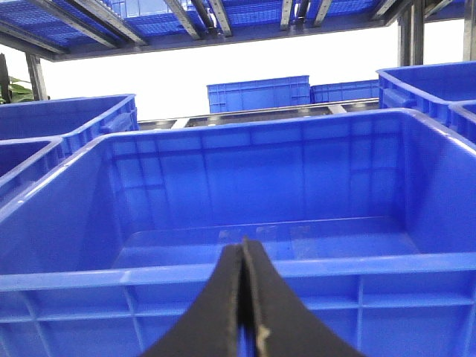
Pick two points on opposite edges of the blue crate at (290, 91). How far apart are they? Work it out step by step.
Physical size ≈ 42.0 cm
Edges: (209, 99), (309, 89)
Size in pixels = sqrt((309 - 209)^2 + (99 - 89)^2) = 100 px
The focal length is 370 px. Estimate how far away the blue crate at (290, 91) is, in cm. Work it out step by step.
Distance from the camera = focal length * physical size / size in pixels = 370 * 42.0 / 100 = 155.4 cm
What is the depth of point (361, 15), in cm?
202.1
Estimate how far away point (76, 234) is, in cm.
41.8
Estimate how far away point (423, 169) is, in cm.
43.5
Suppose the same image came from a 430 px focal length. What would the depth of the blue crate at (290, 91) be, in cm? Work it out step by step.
Distance from the camera = focal length * physical size / size in pixels = 430 * 42.0 / 100 = 180.6 cm
